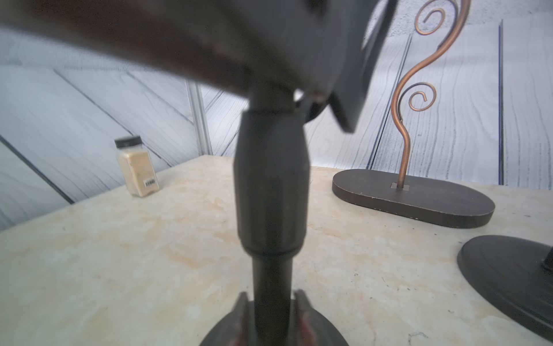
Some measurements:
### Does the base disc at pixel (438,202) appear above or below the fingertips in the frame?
Above

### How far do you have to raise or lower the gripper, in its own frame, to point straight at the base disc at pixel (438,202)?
55 mm down

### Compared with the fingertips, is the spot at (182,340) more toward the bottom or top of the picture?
Bottom

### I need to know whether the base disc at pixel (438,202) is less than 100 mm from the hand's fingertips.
No

